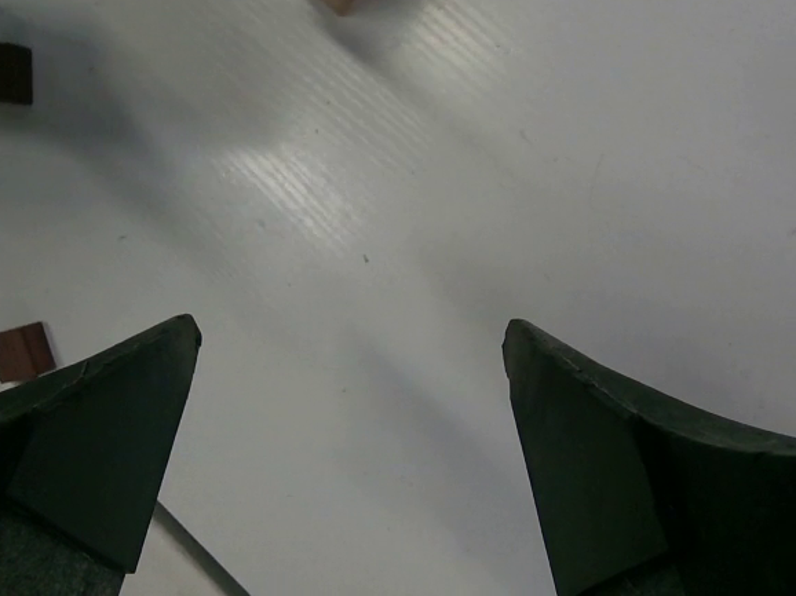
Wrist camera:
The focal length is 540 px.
<question>How far would my fingertips travel in a straight line to get to the dark brown block at column 21, row 354, in inches?</question>
<answer>Approx. 10 inches</answer>
